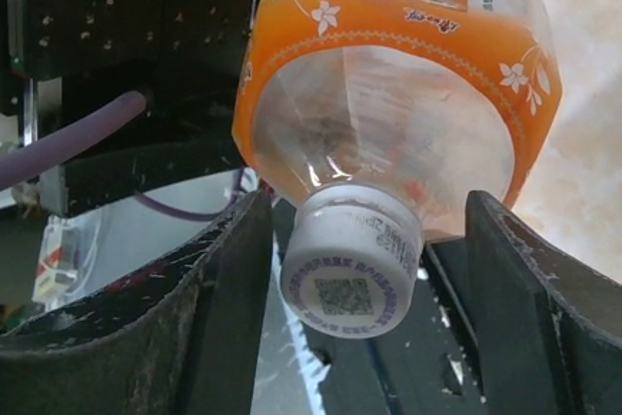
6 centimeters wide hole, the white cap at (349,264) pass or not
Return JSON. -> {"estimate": true}
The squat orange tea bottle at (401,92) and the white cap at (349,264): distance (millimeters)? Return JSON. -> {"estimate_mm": 55}
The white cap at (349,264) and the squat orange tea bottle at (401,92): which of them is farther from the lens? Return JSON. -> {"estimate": "squat orange tea bottle"}
